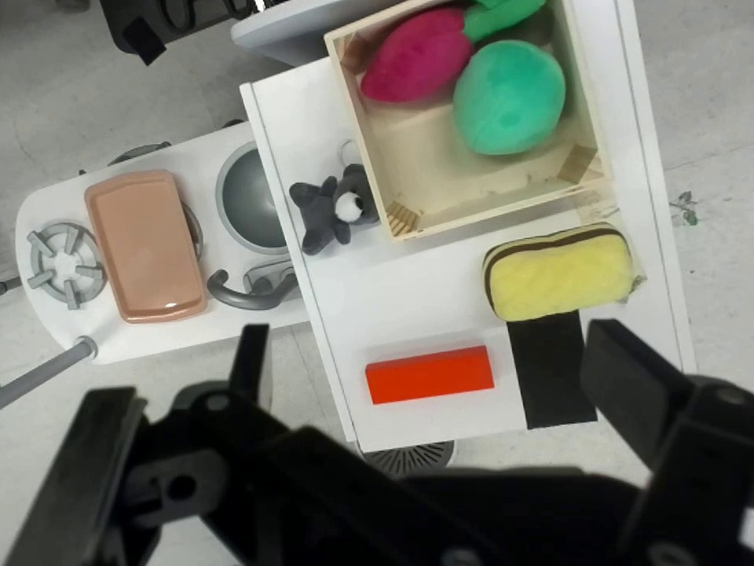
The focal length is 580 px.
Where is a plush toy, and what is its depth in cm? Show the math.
Pixel: (559, 276)
Opposite edges: (551, 234), (568, 311)
Span in pixels = sqrt((568 - 551)^2 + (311 - 234)^2) = 79 px
True span ≈ 5.0 cm
Distance = focal length * true span / span in pixels = 580 * 5.0 / 79 = 36.7 cm
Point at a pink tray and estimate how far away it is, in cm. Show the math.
Pixel: (147, 248)
Opposite edges: (126, 173), (170, 320)
Span in pixels = sqrt((170 - 126)^2 + (320 - 173)^2) = 153 px
True span ≈ 23.1 cm
Distance = focal length * true span / span in pixels = 580 * 23.1 / 153 = 87.6 cm
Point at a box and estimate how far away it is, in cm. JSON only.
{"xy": [426, 158], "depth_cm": 40.1}
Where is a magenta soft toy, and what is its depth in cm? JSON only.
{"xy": [418, 55], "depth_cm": 33.5}
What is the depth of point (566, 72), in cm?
33.9
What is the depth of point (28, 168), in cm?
142.4
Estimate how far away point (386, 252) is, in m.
0.428
